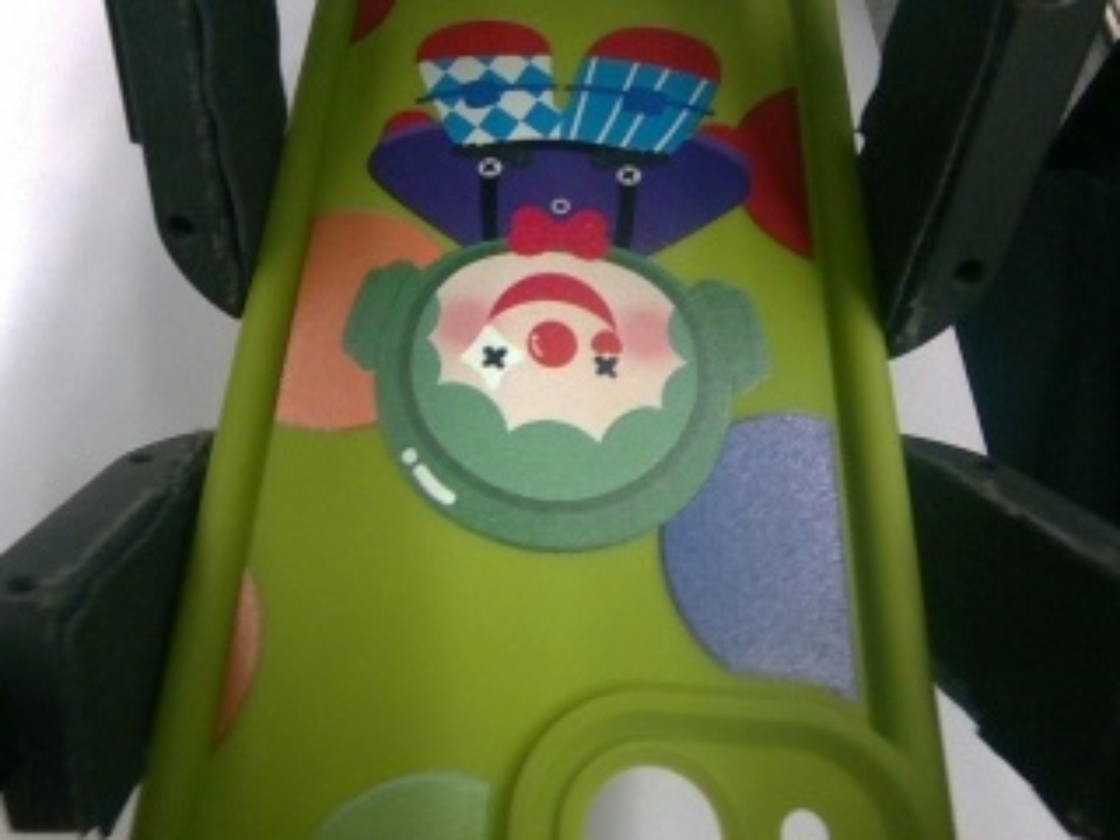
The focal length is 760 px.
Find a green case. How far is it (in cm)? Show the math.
Pixel: (554, 579)
Edges: (225, 420), (894, 420)
Size in pixels = 894 - 225 = 669 px
Real size ≈ 6.8 cm
Distance = focal length × real size / size in pixels = 760 × 6.8 / 669 = 7.7 cm
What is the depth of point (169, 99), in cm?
7.7
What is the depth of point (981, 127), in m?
0.072
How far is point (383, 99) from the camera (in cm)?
9.6
